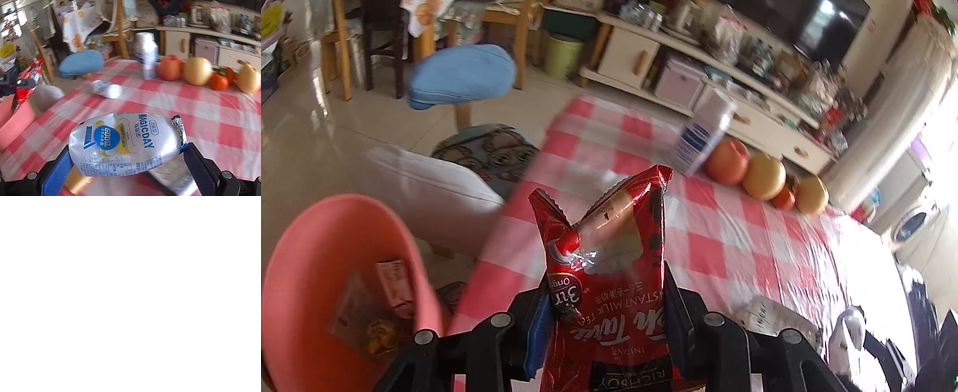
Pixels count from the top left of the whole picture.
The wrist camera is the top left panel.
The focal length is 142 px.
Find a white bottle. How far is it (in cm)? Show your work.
Position in the image: (147, 56)
Edges: (136, 56), (158, 54)
Size in the image = √((158 − 136)² + (56 − 54)²) = 22 px
Physical size ≈ 6.2 cm
Distance from the camera = focal length × physical size / size in the image = 142 × 6.2 / 22 = 40.0 cm
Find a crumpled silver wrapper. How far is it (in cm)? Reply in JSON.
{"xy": [177, 178], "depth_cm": 15.0}
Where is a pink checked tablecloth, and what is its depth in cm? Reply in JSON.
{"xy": [236, 140], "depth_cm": 20.5}
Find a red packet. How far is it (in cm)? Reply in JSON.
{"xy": [24, 94], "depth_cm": 19.5}
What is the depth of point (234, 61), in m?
1.028
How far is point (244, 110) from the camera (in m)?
0.257
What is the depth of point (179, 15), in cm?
116.9
